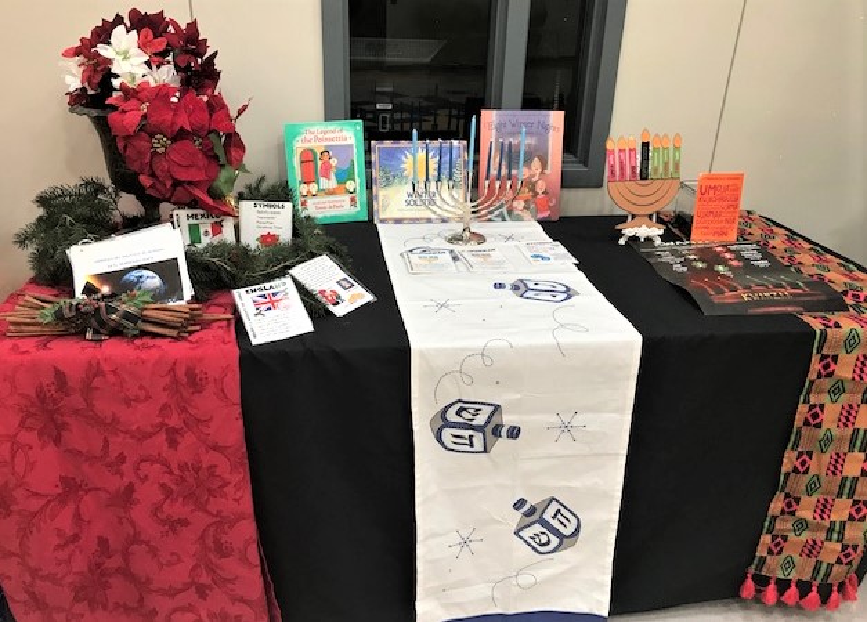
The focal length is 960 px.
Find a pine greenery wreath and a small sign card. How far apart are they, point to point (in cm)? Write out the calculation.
Pine greenery wreath: pixel (202, 261), depth ≈ 200.2 cm
Small sign card: pixel (133, 266), depth ≈ 193.8 cm
Gap in the image plane ≈ 12.4 cm
Depth gap = 200.2 - 193.8 = 6.4 cm
Straight-line distance = √(gap in the image plane² + depth gap²) = √(12.4² + 6.4²) = 14.0 cm
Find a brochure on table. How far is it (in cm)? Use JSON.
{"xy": [739, 278], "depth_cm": 213.7}
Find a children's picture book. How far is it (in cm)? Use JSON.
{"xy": [533, 163], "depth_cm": 244.9}
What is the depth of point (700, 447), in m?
2.060
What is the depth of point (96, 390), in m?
1.799
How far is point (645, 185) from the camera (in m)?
2.317
